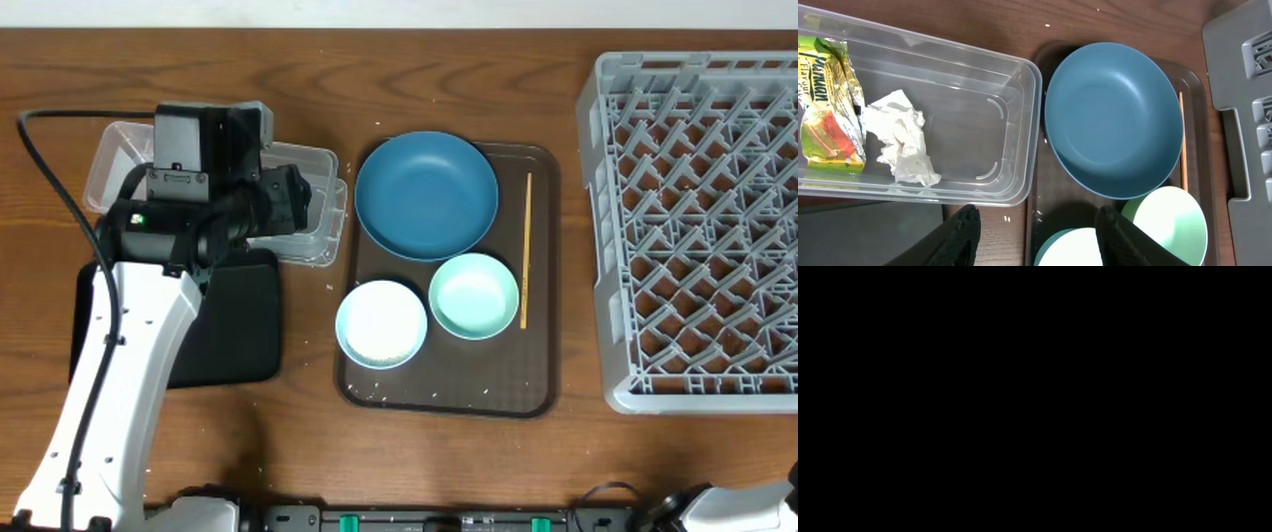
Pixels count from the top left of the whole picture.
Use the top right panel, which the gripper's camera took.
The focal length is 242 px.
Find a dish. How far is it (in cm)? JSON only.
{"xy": [1112, 119], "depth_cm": 35.3}
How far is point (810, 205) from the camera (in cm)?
24.2
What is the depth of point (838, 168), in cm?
23.3
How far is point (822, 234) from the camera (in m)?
0.240
